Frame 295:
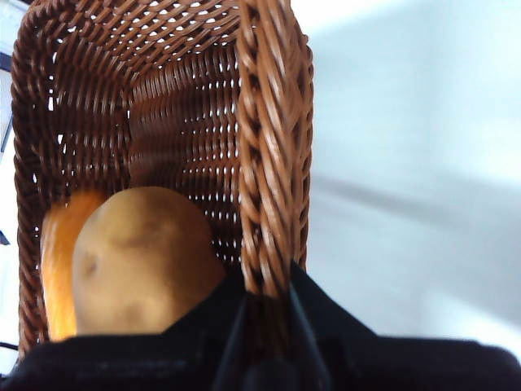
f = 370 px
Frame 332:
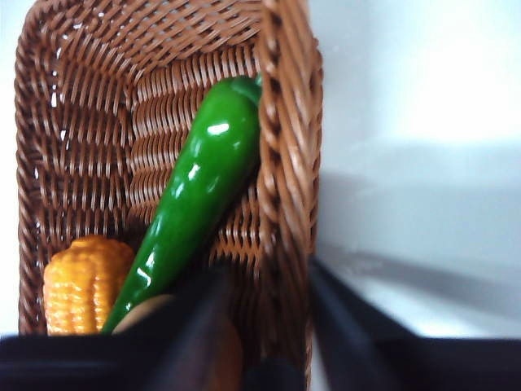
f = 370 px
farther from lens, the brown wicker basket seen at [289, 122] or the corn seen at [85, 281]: the corn
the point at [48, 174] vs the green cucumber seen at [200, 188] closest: the green cucumber seen at [200, 188]
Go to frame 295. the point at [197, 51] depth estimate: 21 centimeters
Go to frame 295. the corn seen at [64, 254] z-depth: 18 centimeters
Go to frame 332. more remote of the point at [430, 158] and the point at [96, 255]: the point at [96, 255]
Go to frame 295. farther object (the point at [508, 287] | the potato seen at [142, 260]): the point at [508, 287]
